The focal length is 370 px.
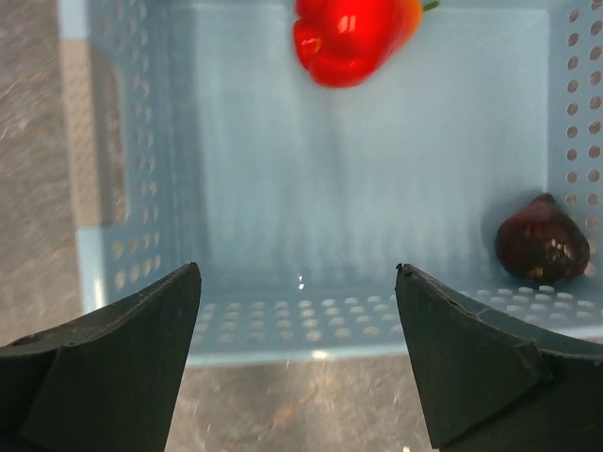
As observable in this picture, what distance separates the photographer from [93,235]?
158 mm

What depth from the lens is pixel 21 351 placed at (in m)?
0.063

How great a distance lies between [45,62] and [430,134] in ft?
0.829

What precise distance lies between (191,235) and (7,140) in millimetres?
130

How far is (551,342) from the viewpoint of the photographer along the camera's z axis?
0.235 feet

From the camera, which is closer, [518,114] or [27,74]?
[27,74]

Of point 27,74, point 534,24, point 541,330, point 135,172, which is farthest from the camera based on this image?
point 534,24

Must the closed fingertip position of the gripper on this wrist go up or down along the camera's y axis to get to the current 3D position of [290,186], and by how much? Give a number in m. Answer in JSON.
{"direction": "up", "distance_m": 0.044}

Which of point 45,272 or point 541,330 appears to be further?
point 45,272

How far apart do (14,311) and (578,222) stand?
1.204ft

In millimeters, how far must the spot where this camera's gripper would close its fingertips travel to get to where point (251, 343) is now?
52

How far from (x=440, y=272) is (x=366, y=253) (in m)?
0.054

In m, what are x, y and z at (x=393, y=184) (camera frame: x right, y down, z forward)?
(0.063, -0.029, 0.250)

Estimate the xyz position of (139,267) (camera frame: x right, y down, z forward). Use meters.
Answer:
(-0.083, 0.021, 0.189)

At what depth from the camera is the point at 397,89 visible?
0.246 metres

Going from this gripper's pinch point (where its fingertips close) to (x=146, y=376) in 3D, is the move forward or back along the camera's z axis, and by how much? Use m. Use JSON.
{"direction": "back", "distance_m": 0.051}

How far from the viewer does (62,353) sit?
0.064 m

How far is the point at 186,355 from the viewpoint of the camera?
0.131 metres

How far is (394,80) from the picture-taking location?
245mm

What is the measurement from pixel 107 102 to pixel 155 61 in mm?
70

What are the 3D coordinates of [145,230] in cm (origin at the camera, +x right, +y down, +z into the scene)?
(-8.4, 0.2, 19.8)

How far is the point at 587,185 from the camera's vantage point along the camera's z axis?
9.11 inches

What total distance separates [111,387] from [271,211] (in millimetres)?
173

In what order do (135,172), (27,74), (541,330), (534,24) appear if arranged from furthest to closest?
(534,24), (27,74), (135,172), (541,330)

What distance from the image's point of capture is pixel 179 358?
124 mm

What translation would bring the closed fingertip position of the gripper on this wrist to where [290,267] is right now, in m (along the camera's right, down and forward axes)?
(-0.005, 0.011, 0.099)
